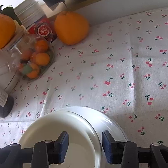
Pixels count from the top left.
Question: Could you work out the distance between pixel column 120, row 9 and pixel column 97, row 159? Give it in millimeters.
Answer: Approx. 420 mm.

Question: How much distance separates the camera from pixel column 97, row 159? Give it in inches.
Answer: Approx. 4.6 in.

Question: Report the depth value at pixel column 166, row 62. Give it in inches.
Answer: Approx. 9.8 in.

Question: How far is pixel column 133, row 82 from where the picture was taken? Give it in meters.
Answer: Approx. 0.255 m.

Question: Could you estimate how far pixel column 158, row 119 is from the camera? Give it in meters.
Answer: Approx. 0.196 m.

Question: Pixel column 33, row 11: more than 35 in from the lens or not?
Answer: No.

